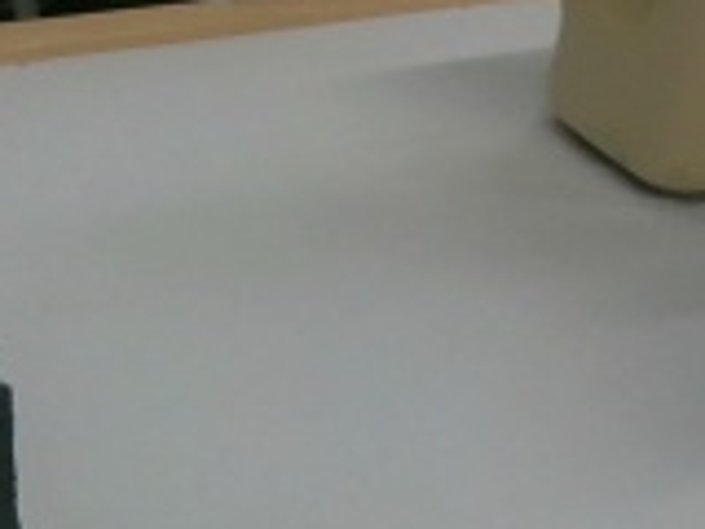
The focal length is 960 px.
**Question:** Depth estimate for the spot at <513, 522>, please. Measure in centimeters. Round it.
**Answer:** It's roughly 20 cm from the lens.

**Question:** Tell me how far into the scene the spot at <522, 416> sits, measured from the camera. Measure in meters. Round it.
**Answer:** 0.22 m, roughly.

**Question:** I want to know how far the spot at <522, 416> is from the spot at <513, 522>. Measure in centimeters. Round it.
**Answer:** ~3 cm

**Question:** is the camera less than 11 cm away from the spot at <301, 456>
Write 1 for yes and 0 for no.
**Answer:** 0

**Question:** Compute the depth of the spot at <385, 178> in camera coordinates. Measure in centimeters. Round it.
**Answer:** 32 cm, roughly.

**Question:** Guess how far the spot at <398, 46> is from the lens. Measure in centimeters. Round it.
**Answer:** The depth is 41 cm.

